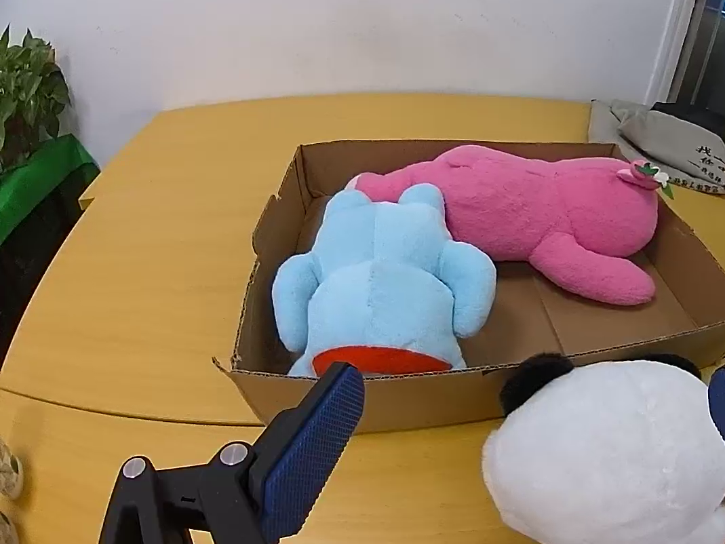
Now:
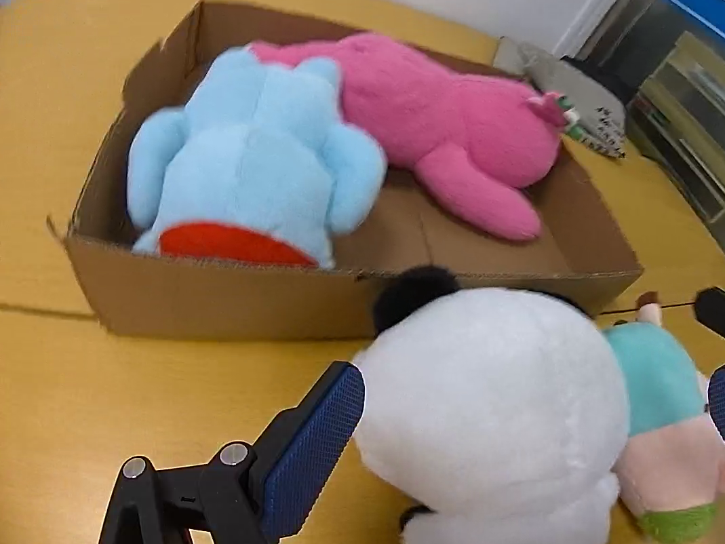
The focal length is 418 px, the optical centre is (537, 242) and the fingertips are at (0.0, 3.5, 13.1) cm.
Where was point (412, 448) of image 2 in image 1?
[536, 503]
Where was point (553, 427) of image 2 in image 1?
[651, 477]
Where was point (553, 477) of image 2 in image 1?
[655, 519]
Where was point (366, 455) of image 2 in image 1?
[504, 514]
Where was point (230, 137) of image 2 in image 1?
[356, 274]
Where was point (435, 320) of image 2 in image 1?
[551, 398]
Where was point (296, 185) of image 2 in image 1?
[421, 304]
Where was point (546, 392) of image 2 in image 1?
[644, 447]
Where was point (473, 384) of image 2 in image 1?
[582, 447]
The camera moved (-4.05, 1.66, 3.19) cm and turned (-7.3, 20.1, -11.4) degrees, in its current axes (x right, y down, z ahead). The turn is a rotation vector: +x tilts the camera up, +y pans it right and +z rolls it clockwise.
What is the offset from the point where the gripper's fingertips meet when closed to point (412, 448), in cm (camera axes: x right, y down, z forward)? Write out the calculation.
Match in image 1: (536, 503)
Lens distortion: too large to triangulate
Depth by eye ≈ 16.7 cm
Right of the camera ≈ -5.7 cm
Down from the camera ≈ 9.3 cm
Offset = (right, down, depth) − fingertips = (-5.7, 9.3, 16.7) − (0.0, 3.5, 13.1) = (-5.7, 5.8, 3.6) cm
Between the fingers? no
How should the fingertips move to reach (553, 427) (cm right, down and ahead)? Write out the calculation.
Match in image 1: (651, 477)
Lens distortion: too large to triangulate
Depth by eye ≈ 17.9 cm
Right of the camera ≈ 0.7 cm
Down from the camera ≈ 8.5 cm
Offset = (right, down, depth) − fingertips = (0.7, 8.5, 17.9) − (0.0, 3.5, 13.1) = (0.7, 5.0, 4.8) cm
Between the fingers? no
